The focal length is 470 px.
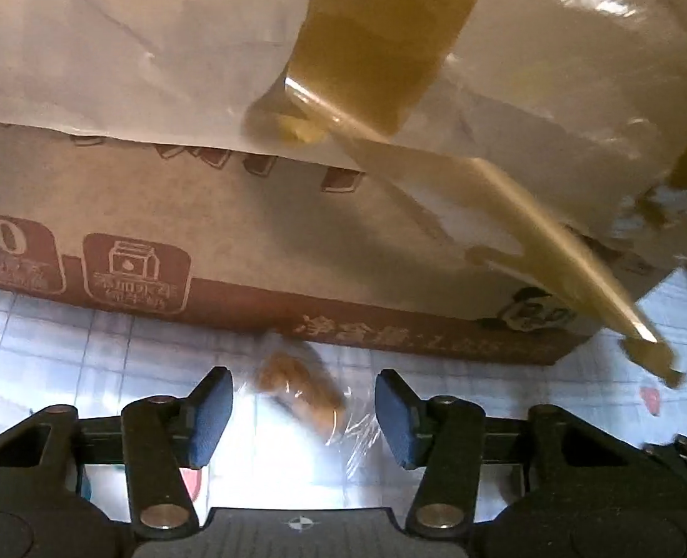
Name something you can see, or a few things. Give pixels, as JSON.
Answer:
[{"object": "brown snack", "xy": [297, 393]}, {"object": "cardboard box", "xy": [250, 196]}]

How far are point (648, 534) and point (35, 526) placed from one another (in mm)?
90

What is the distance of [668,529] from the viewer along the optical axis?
50 mm

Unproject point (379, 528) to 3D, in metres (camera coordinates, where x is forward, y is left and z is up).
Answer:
(0.061, -0.006, -0.036)

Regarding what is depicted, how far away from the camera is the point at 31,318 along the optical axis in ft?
0.487

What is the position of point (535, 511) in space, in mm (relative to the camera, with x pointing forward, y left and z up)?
(61, -30, -35)

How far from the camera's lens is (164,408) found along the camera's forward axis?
0.309ft

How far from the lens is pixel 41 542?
4.7 centimetres

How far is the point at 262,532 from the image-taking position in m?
0.059

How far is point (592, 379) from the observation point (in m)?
0.239

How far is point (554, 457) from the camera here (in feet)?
0.245

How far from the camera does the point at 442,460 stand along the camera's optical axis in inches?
3.08
